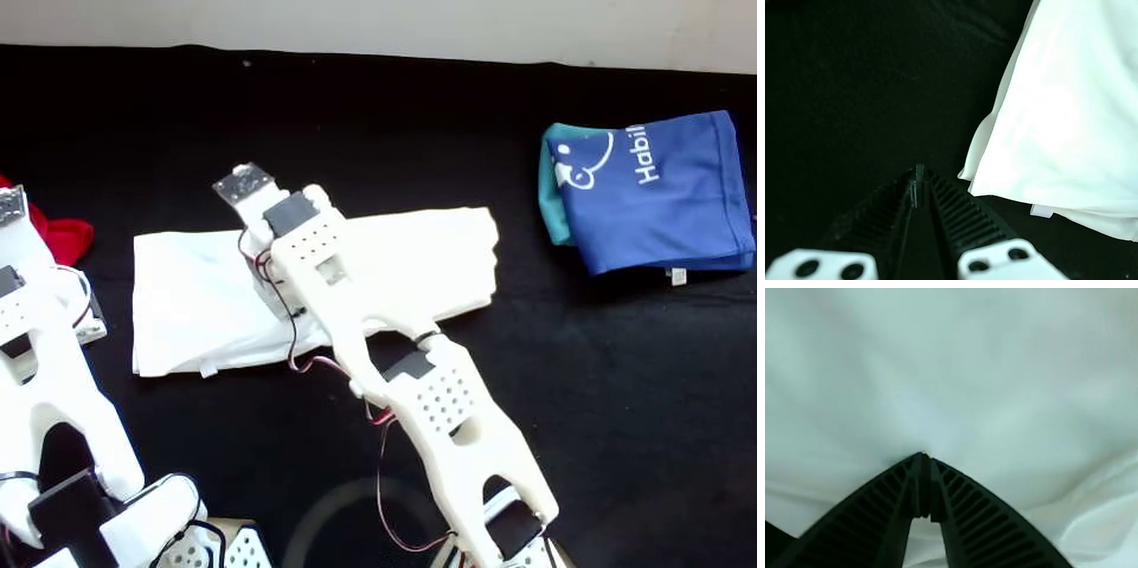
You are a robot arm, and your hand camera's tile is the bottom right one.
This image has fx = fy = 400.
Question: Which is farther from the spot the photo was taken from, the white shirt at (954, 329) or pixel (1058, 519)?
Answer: pixel (1058, 519)

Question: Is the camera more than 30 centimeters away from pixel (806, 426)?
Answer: No.

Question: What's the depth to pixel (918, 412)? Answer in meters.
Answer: 0.131

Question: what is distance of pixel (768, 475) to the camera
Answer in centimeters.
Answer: 13.9

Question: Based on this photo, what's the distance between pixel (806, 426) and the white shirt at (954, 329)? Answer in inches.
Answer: 2.3

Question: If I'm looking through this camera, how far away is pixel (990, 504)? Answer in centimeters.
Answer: 10.8

